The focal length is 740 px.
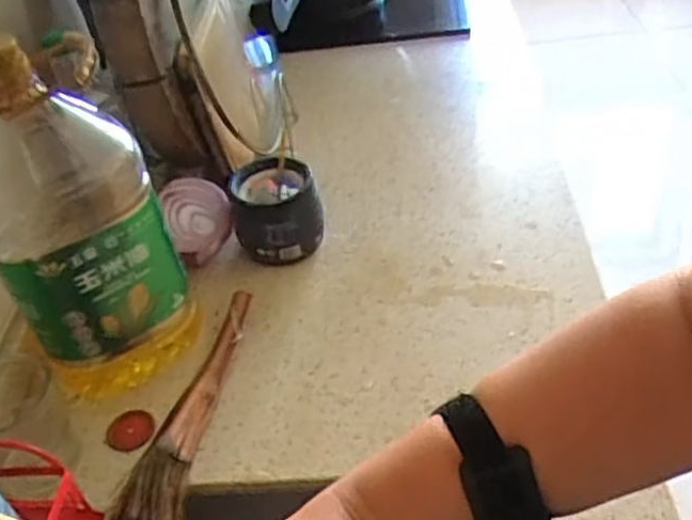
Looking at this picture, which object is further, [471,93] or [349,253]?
[471,93]

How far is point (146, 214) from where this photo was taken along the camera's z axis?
0.664 m

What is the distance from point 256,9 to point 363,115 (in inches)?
8.64

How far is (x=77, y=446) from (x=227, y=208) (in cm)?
31.7

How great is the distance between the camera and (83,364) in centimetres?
69.1

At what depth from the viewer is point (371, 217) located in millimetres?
915

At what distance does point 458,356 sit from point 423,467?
0.375m

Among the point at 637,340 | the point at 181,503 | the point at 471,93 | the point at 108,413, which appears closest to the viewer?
the point at 637,340

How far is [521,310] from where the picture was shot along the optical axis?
30.02 inches

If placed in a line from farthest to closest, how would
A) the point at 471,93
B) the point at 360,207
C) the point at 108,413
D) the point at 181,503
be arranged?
the point at 471,93
the point at 360,207
the point at 108,413
the point at 181,503

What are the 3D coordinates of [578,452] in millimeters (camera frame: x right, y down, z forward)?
(114, 95, 359)

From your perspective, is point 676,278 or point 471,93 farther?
point 471,93

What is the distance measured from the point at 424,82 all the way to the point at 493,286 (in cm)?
48.8

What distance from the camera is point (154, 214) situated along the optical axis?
2.201 ft

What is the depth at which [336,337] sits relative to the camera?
772 mm

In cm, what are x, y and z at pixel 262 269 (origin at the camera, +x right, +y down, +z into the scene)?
(-9.8, 1.1, 86.1)

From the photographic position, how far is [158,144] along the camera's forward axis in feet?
2.926

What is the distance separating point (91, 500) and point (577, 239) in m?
0.577

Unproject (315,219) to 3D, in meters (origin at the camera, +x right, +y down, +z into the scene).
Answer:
(-0.035, -0.046, 0.838)

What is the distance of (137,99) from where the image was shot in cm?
82.8

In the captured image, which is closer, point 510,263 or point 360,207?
point 510,263

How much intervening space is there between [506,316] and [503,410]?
0.403 metres

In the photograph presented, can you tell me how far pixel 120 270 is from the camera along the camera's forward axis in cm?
66.0
